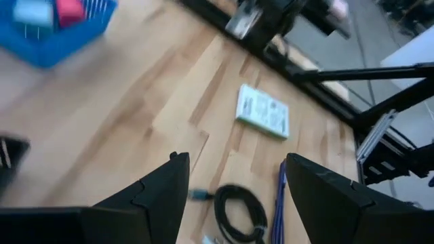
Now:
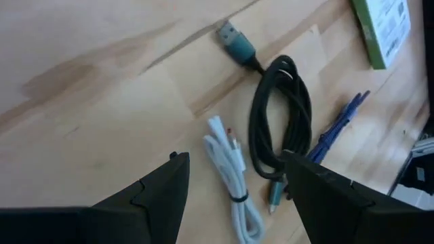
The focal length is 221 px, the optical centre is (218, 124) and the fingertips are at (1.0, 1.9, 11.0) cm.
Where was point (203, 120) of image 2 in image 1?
[199, 243]
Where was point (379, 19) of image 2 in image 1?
[264, 120]
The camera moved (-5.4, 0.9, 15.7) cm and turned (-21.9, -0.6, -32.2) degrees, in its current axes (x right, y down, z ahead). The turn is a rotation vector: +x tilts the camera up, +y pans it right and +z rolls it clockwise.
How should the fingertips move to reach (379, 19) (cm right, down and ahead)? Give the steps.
Match in image 1: (264, 120)
Lens distortion: small
With the camera's turn undone = (264, 120) rotated by (21.9, 0.6, 32.2) degrees = (288, 64)
Parallax in x = 288 − 379 = -91 px
Pixels from centre = 288 − 218 = 70 px
Depth = (focal length × move right − pixels from centre × move ahead) / parallax = (221 × (-5.4) − 70 × 15.7) / (-91) = (-1193.4 − 1099) / (-91) = -2292.4 / (-91) = 25.2 cm
Right of the camera ≈ 18.6 cm
Down from the camera ≈ -12.1 cm
From the fingertips = (right, down, depth) − fingertips = (18.6, -12.1, 25.2) − (1.0, 1.9, 11.0) = (17.6, -14.0, 14.2) cm
Would closing now pinch that exact spot? no
